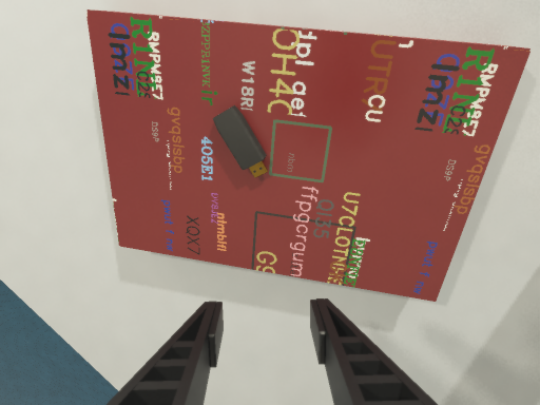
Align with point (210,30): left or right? left
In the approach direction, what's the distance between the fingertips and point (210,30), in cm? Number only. 7.4
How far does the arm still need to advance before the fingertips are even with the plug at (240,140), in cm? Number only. 7.6
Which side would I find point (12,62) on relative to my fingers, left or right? left
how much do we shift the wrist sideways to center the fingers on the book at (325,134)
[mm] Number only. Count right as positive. +29
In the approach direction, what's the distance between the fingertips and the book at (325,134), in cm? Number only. 7.4
